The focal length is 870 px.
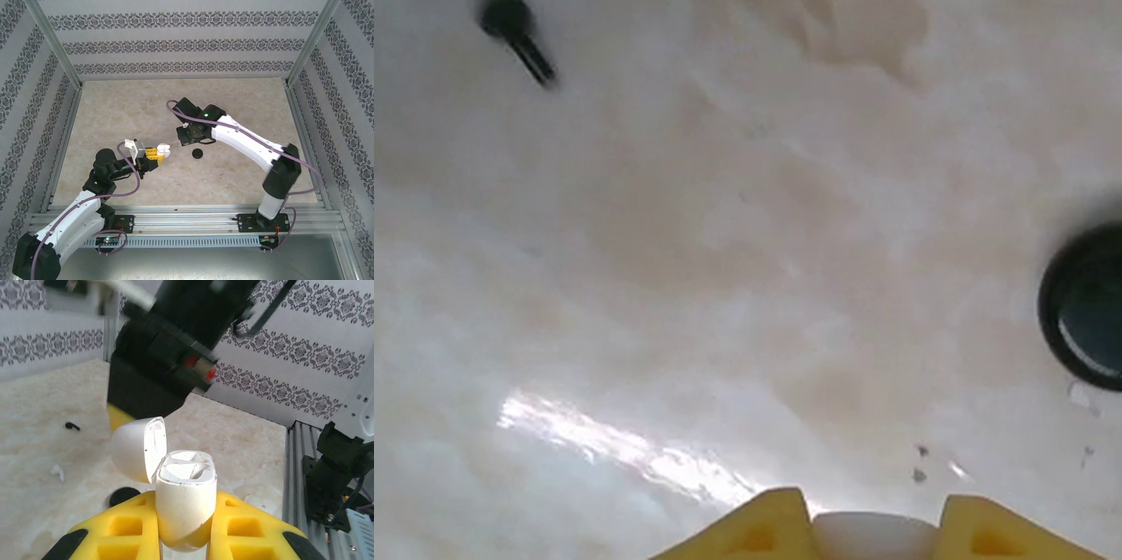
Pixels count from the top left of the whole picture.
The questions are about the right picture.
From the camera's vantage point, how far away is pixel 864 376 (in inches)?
10.62

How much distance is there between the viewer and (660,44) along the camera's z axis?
27.1 centimetres

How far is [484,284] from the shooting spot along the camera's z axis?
29.8 cm

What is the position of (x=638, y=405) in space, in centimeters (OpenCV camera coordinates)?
(-3.4, 4.0, 29.0)

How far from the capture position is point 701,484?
0.29m

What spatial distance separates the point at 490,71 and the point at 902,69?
0.13 m

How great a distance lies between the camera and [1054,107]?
244mm

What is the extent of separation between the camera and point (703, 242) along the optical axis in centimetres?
27.7

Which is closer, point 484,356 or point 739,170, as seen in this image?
point 739,170

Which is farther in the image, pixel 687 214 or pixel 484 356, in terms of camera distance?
pixel 484 356

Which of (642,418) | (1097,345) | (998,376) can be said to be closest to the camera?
(1097,345)

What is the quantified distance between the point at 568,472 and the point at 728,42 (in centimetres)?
15.0

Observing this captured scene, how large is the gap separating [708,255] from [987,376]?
9.5 cm

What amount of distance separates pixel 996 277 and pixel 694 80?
0.364 feet

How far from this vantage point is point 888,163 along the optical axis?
0.848ft

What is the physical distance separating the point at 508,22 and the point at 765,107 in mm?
83

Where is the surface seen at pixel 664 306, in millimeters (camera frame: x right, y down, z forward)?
(-26, 8, 283)

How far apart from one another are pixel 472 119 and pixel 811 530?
0.24 meters

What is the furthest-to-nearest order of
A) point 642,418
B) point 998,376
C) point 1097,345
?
point 642,418, point 998,376, point 1097,345

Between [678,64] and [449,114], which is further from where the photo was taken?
[449,114]

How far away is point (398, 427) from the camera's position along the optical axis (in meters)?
0.31

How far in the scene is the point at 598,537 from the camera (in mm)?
300

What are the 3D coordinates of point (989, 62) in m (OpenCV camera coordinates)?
(0.072, -0.065, 0.247)
